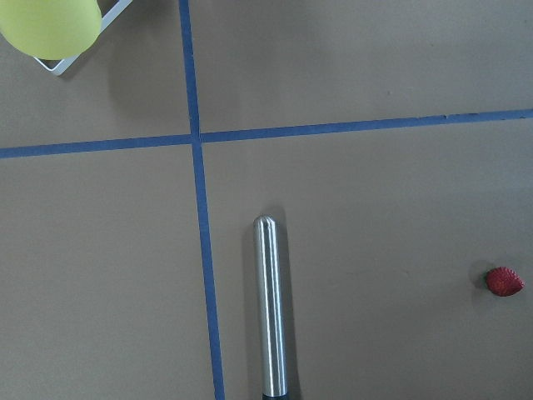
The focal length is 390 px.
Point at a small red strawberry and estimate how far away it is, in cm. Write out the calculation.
Location: (504, 282)
Opposite edges: (493, 292), (513, 271)
Size in the image = √((513 − 493)² + (292 − 271)²) = 29 px
Real size ≈ 2.9 cm
Distance = focal length × real size / size in the image = 390 × 2.9 / 29 = 39.0 cm
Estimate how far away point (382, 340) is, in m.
0.404
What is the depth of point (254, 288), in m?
0.394
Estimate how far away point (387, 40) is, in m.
0.409
